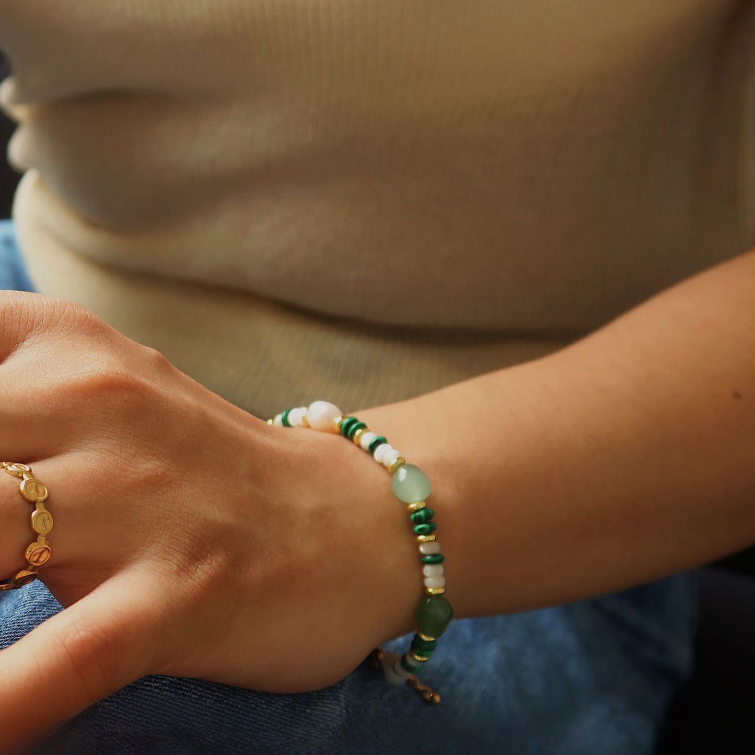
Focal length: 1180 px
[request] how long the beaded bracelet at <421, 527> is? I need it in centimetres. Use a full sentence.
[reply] In the real world, the longest dimension of the beaded bracelet at <421, 527> is about 7.2 cm.
